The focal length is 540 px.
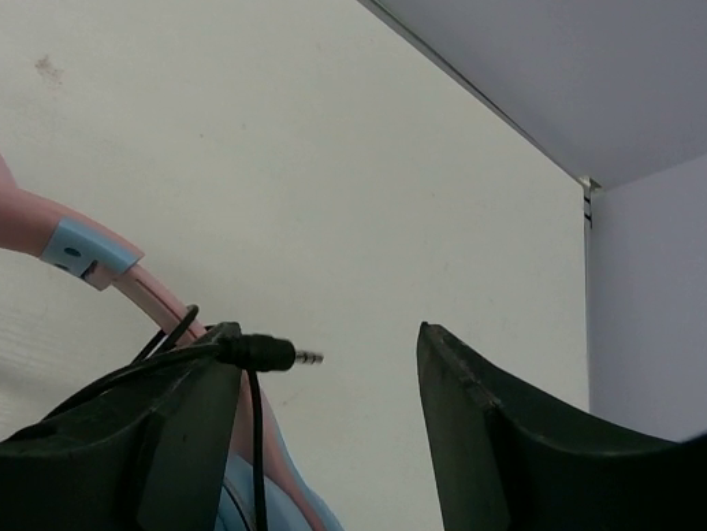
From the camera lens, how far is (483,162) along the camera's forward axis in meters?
0.616

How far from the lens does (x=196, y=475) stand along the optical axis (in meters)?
0.100

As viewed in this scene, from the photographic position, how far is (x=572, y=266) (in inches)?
26.97

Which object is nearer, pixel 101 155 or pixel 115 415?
pixel 115 415

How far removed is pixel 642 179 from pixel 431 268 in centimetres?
43.9

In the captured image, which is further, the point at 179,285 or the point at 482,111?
the point at 482,111

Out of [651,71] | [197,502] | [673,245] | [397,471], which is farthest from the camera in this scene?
[673,245]

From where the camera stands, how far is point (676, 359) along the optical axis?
0.647 metres

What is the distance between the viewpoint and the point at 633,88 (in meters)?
0.635

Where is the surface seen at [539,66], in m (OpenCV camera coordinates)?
(0.217, -0.232, 0.631)

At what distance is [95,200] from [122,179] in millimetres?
24

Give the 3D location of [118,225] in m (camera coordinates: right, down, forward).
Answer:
(-0.150, -0.026, 0.337)

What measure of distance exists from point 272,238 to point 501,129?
376 mm

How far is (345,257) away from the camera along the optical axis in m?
0.452

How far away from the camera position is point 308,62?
480mm

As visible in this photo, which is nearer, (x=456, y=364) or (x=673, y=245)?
(x=456, y=364)

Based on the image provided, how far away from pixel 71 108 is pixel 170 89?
0.074 m

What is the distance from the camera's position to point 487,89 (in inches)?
26.57

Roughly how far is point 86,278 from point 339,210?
12.71 inches

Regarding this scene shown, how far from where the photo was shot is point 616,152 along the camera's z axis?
73.7 cm

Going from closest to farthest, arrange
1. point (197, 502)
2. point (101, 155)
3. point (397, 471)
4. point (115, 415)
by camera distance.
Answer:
point (115, 415), point (197, 502), point (101, 155), point (397, 471)

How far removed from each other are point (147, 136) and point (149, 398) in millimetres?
317

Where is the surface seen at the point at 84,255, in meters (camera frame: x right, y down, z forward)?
(-0.074, -0.003, 0.143)
